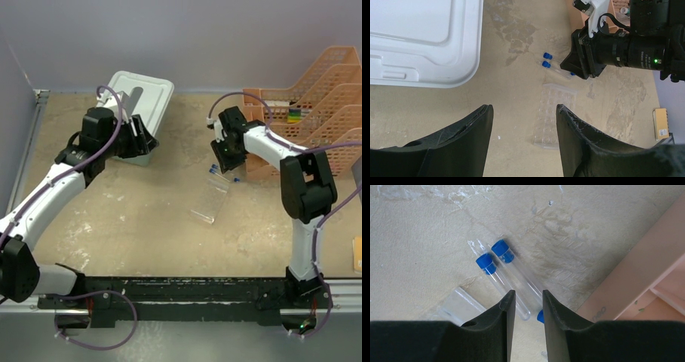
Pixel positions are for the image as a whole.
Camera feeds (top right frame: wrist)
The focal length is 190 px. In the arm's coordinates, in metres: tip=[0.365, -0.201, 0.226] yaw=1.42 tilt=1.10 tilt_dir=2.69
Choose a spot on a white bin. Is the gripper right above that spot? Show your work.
White bin: pixel (412, 24)
Going straight down, the gripper lands at: (467, 110)
Error right in the image ≈ -0.086 m
Error up in the image ≈ 0.072 m
Image right, in the arm's axes = (cos(yaw), sin(yaw)) = (cos(1.42), sin(1.42)) = (0.150, 0.989)
Image up, in the arm's axes = (-sin(yaw), cos(yaw)) = (-0.989, 0.150)
Move = error right * image right + error up * image up = -0.086 * (0.150, 0.989) + 0.072 * (-0.989, 0.150) = (-0.084, -0.074) m
New position = tip + move = (0.365, -0.201) + (-0.084, -0.074) = (0.281, -0.275) m
Distance to move = sqrt((-0.084)^2 + (-0.074)^2) = 0.112 m
Lined up (within 0.02 m)? 0.112 >= 0.02, so no
